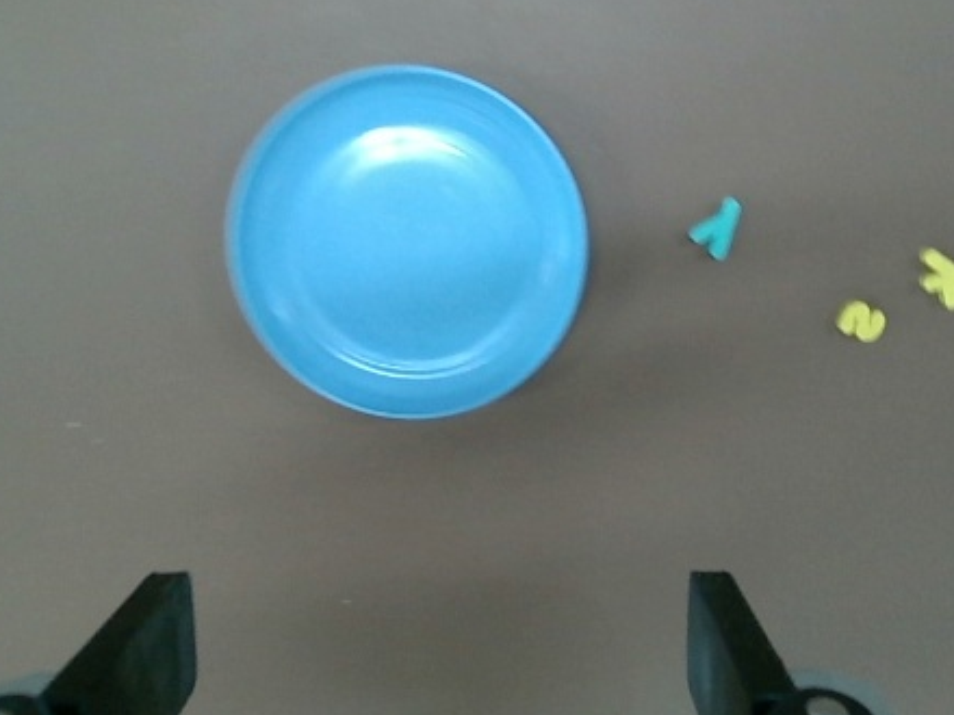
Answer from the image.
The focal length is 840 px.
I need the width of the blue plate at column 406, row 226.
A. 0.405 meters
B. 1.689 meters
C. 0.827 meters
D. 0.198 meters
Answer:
D. 0.198 meters
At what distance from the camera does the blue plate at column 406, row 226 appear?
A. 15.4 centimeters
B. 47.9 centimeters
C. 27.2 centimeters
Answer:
B. 47.9 centimeters
